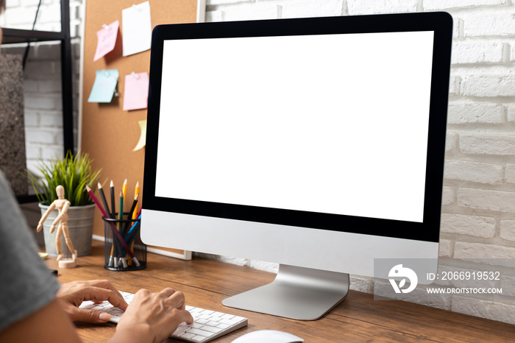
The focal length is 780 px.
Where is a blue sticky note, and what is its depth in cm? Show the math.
Pixel: (104, 86)
Edge pixels: (96, 101), (112, 69)
Size in pixels = √((112 − 96)² + (101 − 69)²) = 36 px
Physical size ≈ 8.4 cm
Depth = focal length × physical size ÷ size in pixels = 780 × 8.4 ÷ 36 = 182.0 cm
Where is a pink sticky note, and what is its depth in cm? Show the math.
Pixel: (106, 40)
Edge pixels: (95, 60), (116, 20)
Size in pixels = √((116 − 95)² + (60 − 20)²) = 45 px
Physical size ≈ 10.3 cm
Depth = focal length × physical size ÷ size in pixels = 780 × 10.3 ÷ 45 = 178.5 cm
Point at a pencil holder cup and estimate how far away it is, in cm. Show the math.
Pixel: (123, 245)
Edge pixels: (118, 219), (129, 270)
Size in pixels = √((129 − 118)² + (270 − 219)²) = 52 px
Physical size ≈ 10.3 cm
Depth = focal length × physical size ÷ size in pixels = 780 × 10.3 ÷ 52 = 154.5 cm
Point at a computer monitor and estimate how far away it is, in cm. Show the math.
Pixel: (298, 147)
Edge pixels: (146, 180), (446, 116)
Size in pixels = √((446 − 146)² + (180 − 116)²) = 307 px
Physical size ≈ 51.3 cm
Depth = focal length × physical size ÷ size in pixels = 780 × 51.3 ÷ 307 = 130.3 cm
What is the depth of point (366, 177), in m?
1.261
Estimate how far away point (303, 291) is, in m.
1.382
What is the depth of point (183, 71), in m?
1.403
